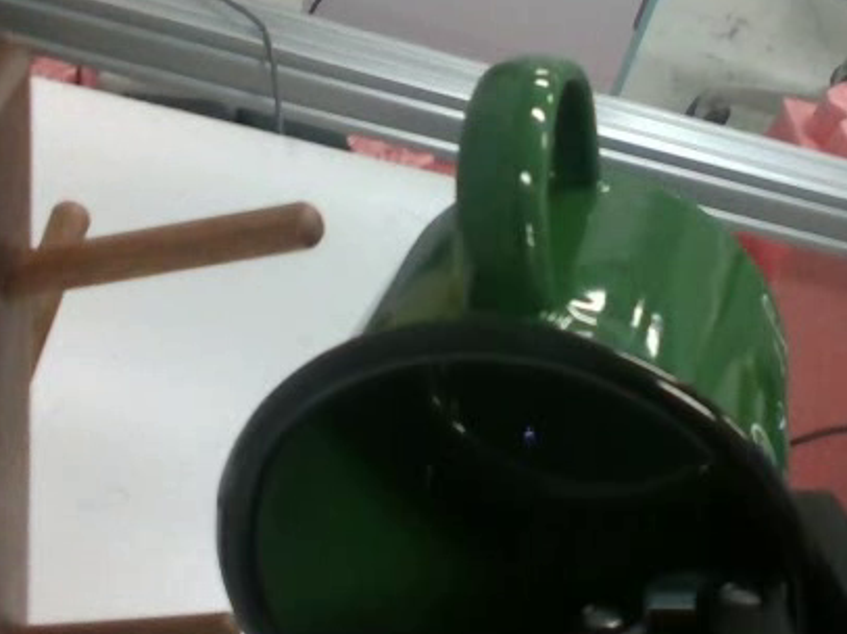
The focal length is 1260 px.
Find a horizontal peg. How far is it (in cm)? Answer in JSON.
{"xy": [278, 228], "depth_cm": 22.6}
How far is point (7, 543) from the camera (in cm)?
29.4
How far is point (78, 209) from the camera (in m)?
0.308
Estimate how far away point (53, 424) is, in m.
0.577
